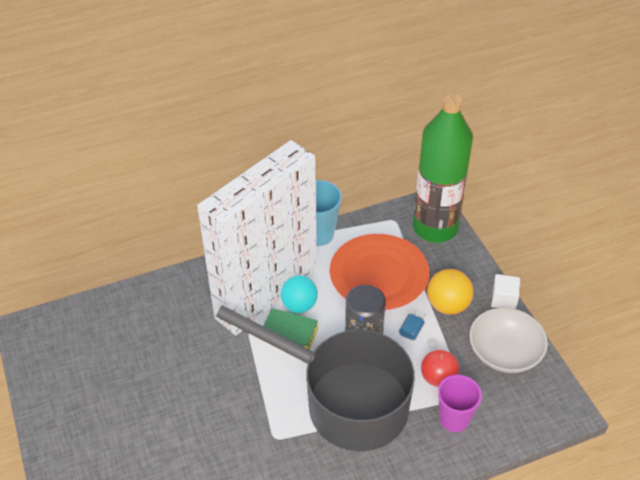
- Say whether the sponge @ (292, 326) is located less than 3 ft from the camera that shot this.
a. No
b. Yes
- a
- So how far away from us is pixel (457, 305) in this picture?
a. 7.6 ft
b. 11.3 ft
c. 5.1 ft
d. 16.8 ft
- c
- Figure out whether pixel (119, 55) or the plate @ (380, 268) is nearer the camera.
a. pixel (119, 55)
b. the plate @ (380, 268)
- b
